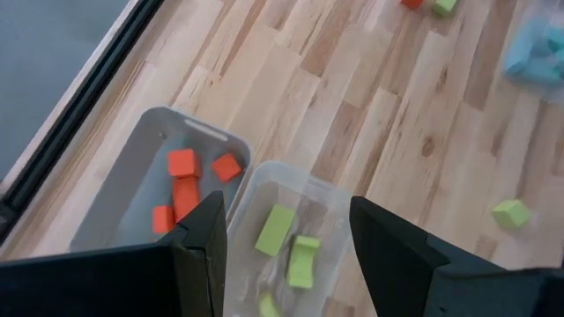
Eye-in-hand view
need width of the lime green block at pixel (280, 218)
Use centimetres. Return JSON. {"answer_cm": 3.1}
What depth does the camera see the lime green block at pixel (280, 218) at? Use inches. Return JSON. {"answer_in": 14.8}
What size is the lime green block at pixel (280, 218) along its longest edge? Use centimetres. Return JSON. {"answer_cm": 6.4}
